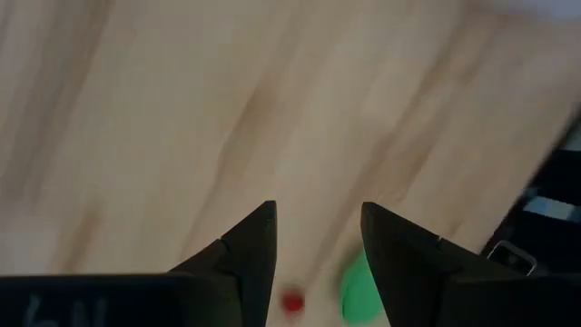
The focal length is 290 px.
From the camera, how far is pixel x=70, y=239? Round it. Write numbers in words.
Twenty-three centimetres.
From the camera, how far is pixel x=468, y=292? Round it. Write numbers in words.
Five centimetres.
From the camera, how far is pixel x=317, y=279? Round it. Write numbers in words.
Thirty-one centimetres.
From the camera, how far is pixel x=343, y=279? Round it. Write numbers in words.
Thirty centimetres.
From the camera, how far is pixel x=300, y=39? Round it. Write numbers in words.
Twenty-four centimetres.
From the camera, how far is pixel x=500, y=90? Round it. Write numbers in words.
Thirty centimetres.
